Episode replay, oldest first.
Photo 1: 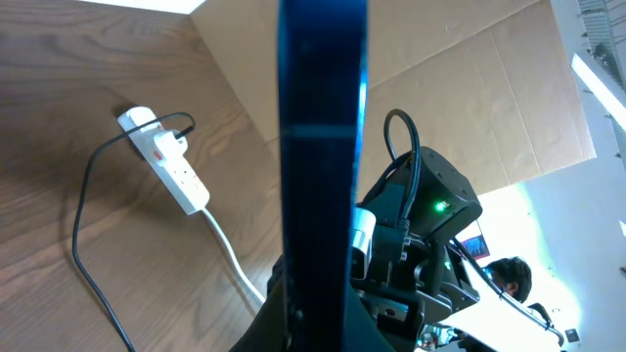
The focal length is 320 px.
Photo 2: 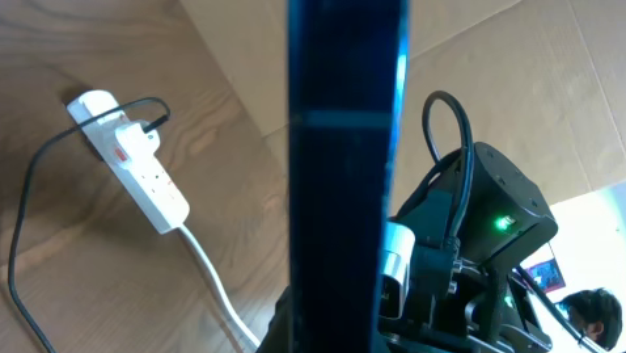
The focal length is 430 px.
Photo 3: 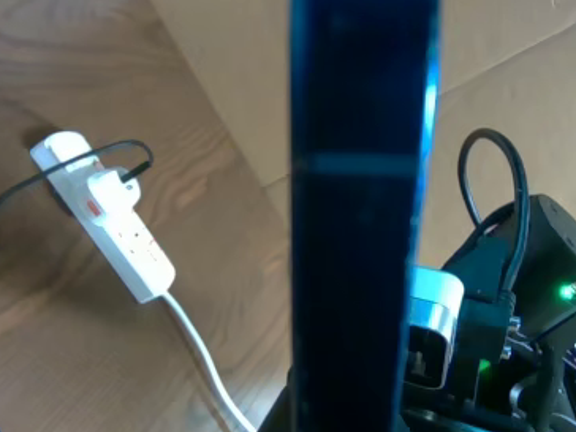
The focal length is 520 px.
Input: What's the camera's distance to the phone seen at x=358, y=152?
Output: 1.7in.
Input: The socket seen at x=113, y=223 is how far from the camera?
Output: Depth: 23.1in.
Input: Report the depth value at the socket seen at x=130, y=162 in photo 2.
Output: The socket seen at x=130, y=162 in photo 2 sits about 21.2in away.
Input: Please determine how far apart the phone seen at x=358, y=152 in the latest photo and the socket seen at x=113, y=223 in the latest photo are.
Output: Just about 22.7in.
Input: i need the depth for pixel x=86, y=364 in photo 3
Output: Close to 20.1in.
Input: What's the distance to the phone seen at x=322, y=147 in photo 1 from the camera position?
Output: Close to 1.8in.
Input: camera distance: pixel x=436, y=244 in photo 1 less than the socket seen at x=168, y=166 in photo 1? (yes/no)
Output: Yes.
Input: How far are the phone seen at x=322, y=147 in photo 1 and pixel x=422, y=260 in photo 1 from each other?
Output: 9.6in
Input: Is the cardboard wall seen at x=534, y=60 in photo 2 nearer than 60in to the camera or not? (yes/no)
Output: Yes.
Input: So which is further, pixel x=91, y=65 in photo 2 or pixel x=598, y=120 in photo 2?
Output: Probably pixel x=598, y=120 in photo 2.
